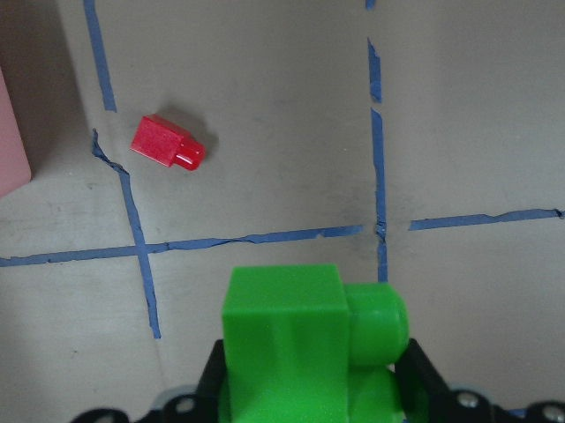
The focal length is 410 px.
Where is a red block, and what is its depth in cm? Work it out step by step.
Location: (160, 140)
Endpoints: (137, 128), (201, 160)
Size in the image = √((201 - 137)² + (160 - 128)²) = 72 px
Physical size ≈ 5.9 cm
Distance = focal length · physical size / size in the image = 410 · 5.9 / 72 = 33.6 cm
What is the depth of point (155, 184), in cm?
39.0
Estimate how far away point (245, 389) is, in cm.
12.8
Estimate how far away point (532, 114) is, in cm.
37.5
